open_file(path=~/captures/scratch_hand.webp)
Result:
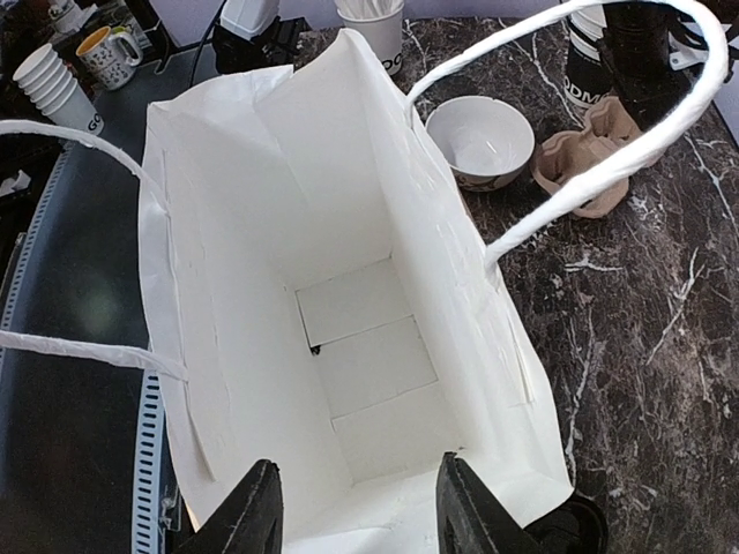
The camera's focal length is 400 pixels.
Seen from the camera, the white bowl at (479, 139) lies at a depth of 16.7 inches.
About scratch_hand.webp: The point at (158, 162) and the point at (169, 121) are 1.0 inches apart.
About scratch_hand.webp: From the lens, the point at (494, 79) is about 19.4 inches away.
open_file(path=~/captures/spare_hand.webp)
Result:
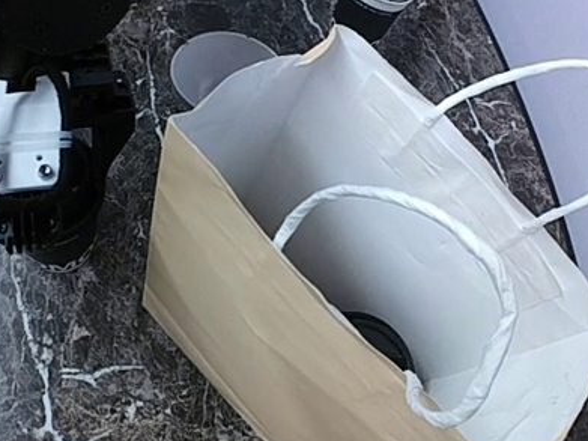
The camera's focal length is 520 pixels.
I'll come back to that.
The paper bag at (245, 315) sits 10.0 inches from the camera.
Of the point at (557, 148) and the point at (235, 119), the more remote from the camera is the point at (557, 148).
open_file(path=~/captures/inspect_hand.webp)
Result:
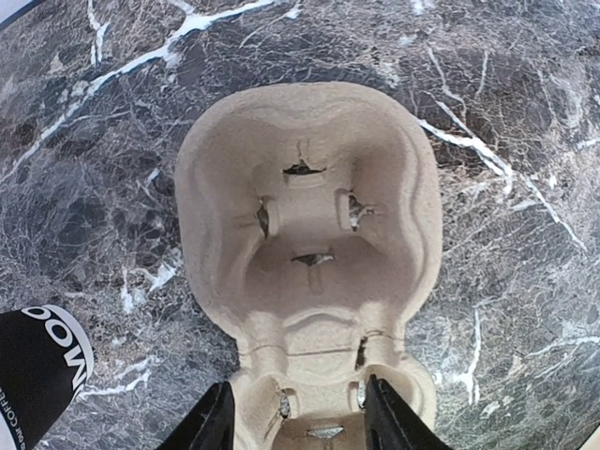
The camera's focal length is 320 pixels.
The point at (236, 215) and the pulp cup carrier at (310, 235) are 1.7 inches apart.
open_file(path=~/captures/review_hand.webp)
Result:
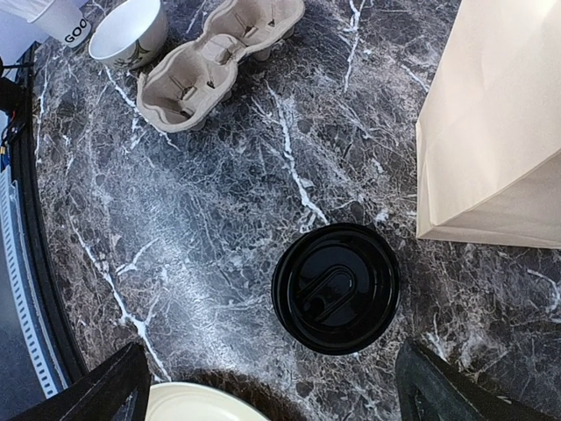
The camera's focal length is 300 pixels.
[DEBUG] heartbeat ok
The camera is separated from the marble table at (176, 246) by 11.5 inches.
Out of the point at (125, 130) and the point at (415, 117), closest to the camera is the point at (415, 117).
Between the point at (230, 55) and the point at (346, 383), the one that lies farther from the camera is the point at (230, 55).
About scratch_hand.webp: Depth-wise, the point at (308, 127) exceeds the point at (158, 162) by 1.8 inches.
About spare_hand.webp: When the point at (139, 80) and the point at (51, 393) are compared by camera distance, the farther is the point at (139, 80).
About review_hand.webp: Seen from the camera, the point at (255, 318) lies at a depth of 10.2 inches.
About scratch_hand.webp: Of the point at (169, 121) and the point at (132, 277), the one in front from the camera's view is the point at (169, 121).
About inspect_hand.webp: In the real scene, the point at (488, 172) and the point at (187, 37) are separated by 7.6 inches, point to point.
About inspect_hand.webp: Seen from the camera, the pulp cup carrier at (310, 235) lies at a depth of 6.5 inches.
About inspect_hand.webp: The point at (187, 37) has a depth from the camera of 6.3 inches.
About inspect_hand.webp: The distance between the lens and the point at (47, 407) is 4.5 inches.
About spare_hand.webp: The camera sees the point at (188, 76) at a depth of 19.3 inches.
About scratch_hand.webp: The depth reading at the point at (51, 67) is 17.7 inches.
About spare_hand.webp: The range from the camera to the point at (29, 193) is 8.4 inches.
